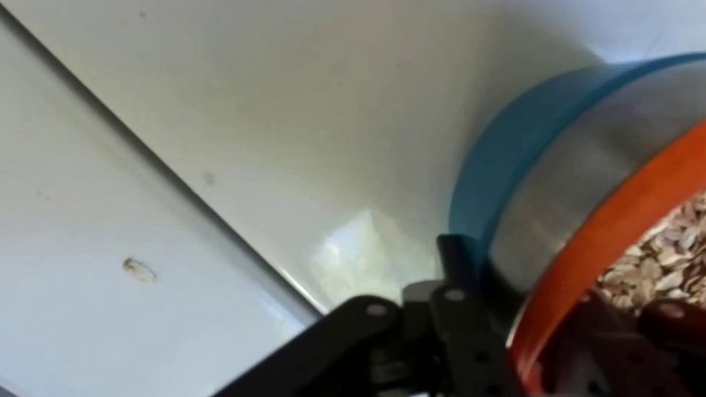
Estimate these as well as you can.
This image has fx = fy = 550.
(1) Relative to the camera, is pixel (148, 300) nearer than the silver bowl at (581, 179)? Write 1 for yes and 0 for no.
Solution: 0
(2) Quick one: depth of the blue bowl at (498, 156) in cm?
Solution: About 16 cm
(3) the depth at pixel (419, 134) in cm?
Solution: About 18 cm
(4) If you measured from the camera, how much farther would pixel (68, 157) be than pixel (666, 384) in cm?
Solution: About 7 cm
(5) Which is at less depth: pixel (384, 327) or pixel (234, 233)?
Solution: Pixel (384, 327)
